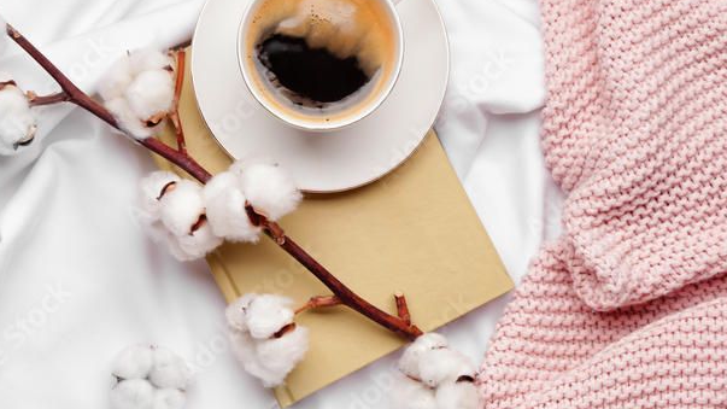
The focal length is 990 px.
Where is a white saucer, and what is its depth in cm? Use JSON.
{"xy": [328, 146], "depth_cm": 56.9}
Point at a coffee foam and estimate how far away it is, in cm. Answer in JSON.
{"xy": [328, 29], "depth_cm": 55.7}
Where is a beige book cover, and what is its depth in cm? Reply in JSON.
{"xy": [362, 255], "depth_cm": 58.4}
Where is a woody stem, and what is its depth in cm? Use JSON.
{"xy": [205, 176], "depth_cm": 56.0}
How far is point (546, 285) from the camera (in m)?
0.59
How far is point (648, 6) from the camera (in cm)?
57.0
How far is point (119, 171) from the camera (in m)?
0.59
